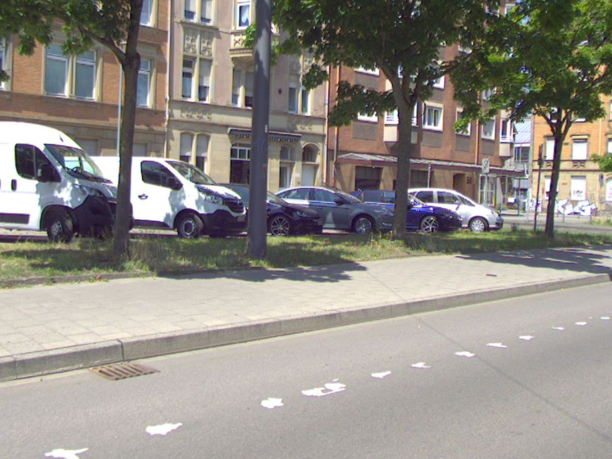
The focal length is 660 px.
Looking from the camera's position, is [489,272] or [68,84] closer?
[489,272]

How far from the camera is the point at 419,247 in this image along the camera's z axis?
14.7 metres

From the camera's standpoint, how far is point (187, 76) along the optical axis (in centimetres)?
3433

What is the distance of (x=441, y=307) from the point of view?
9445 mm

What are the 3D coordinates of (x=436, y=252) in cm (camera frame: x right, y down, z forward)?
(275, 46, 1457)

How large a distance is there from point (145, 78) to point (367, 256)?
19420 mm

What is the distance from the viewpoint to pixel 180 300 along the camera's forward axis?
7845 mm

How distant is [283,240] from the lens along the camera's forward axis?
14992mm

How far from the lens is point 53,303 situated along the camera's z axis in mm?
7109

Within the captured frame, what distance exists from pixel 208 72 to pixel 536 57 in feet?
62.8

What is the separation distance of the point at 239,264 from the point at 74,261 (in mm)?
2676

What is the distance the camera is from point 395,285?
10.0 metres

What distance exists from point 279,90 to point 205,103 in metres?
4.67

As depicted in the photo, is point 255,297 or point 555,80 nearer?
point 255,297

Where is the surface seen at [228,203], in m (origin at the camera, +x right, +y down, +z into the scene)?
(-1.79, -0.57, 15.09)

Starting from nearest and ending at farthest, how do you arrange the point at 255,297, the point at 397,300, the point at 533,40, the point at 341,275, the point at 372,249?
1. the point at 255,297
2. the point at 397,300
3. the point at 341,275
4. the point at 372,249
5. the point at 533,40

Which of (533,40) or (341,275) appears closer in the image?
(341,275)

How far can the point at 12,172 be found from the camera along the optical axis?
12718mm

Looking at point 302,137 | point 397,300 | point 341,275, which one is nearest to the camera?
point 397,300

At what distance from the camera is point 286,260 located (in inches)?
462

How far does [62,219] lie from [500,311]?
808 cm

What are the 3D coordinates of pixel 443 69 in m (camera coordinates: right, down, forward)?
(3.22, -3.67, 15.97)

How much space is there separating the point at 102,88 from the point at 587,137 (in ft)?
162
